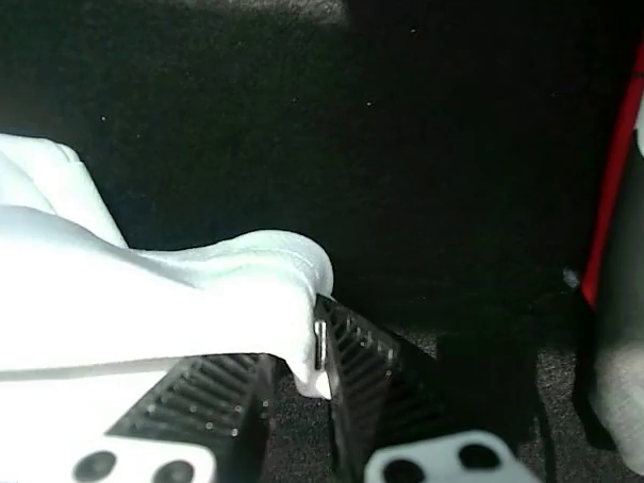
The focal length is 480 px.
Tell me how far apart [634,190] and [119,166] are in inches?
6.77

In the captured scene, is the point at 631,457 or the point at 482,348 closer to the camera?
the point at 631,457

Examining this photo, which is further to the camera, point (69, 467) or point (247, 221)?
point (247, 221)

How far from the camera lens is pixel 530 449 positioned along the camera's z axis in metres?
0.20

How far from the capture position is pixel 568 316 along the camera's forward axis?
0.18m

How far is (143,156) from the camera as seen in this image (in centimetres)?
17.7

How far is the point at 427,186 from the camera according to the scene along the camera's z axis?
0.566 ft

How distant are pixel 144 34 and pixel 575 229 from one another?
6.51 inches

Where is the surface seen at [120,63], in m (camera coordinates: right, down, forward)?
(-0.071, -0.063, 0.169)

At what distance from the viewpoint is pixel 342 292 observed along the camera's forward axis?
0.609ft

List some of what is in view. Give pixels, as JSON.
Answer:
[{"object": "white shirt", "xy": [145, 289]}]

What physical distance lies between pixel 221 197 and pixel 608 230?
132 millimetres

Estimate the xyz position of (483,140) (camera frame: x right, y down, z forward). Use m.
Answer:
(0.056, -0.035, 0.167)

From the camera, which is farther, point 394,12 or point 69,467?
point 394,12

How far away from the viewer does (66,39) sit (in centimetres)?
16.8

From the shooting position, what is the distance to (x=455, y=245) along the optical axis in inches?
6.99

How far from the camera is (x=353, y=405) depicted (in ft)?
0.30

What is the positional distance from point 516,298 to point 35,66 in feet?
0.64
